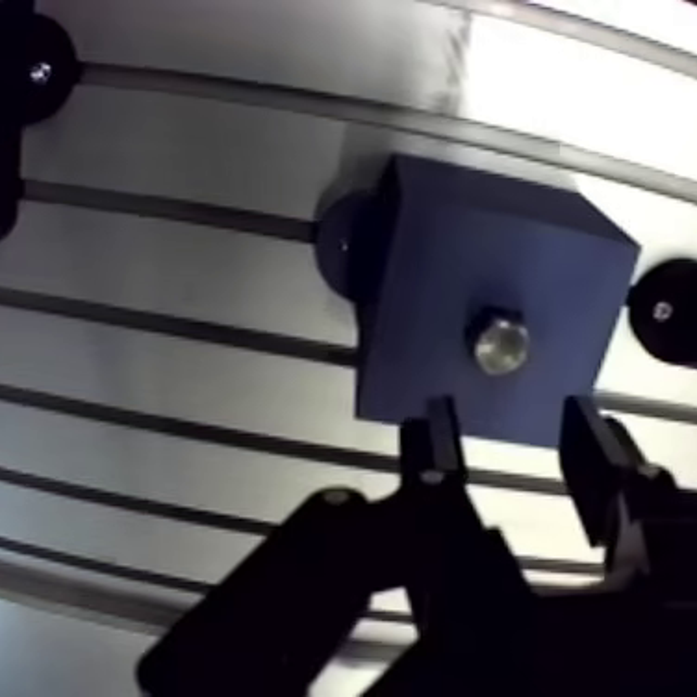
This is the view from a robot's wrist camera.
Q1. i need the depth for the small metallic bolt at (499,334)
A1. 8 in

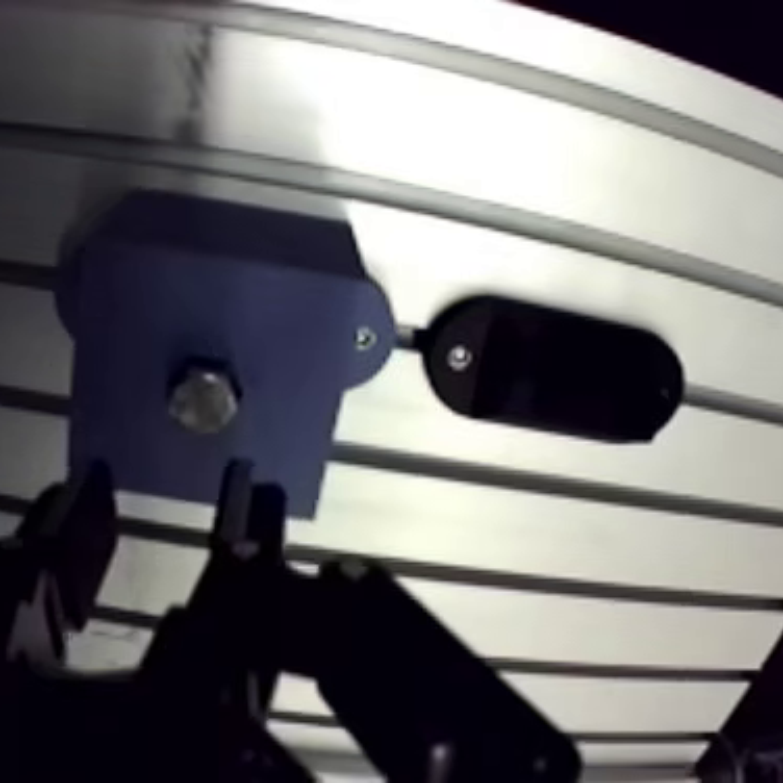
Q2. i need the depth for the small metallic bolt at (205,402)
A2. 8 in

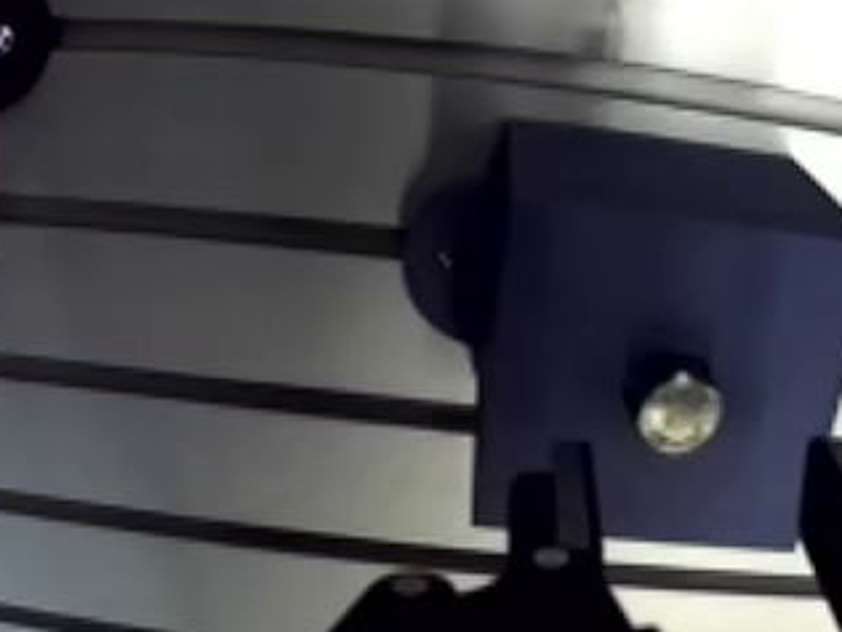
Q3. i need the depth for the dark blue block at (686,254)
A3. 8 in

